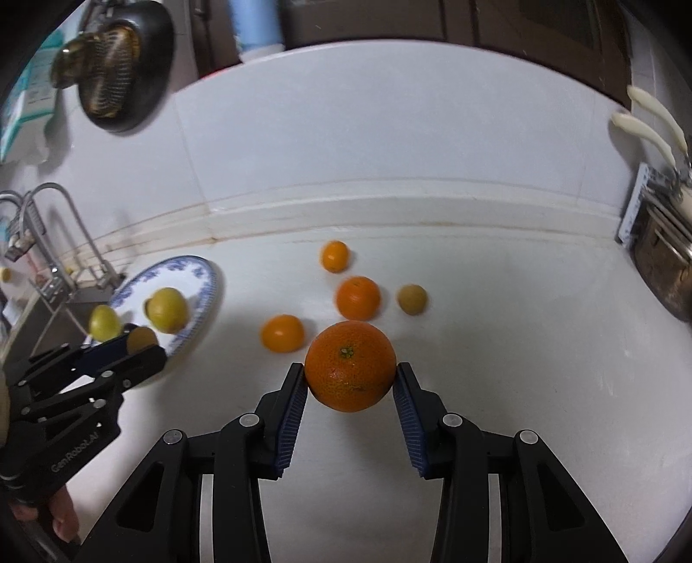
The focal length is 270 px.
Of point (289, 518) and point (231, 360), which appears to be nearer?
point (289, 518)

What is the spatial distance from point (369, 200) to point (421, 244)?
0.09 meters

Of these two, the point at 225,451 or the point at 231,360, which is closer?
the point at 225,451

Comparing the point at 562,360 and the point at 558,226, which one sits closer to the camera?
the point at 562,360

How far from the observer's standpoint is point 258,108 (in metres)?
0.25

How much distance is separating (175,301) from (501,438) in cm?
28.1

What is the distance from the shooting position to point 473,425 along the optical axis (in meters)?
0.07

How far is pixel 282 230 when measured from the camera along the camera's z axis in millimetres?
366

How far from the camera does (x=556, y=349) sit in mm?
190

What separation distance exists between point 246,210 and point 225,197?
4.3 centimetres

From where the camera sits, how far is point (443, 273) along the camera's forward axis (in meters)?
0.28

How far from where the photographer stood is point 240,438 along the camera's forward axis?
0.07 metres

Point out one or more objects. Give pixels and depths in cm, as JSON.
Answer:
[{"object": "small tan fruit", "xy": [412, 299], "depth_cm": 22.6}]

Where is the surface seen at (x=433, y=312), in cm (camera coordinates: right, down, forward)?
(7.7, 1.4, 23.9)

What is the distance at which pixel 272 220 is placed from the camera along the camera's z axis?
35.7 centimetres

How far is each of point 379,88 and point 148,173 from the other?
36.9cm

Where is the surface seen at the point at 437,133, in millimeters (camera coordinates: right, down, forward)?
(106, -199, 267)

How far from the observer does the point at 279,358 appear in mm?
219
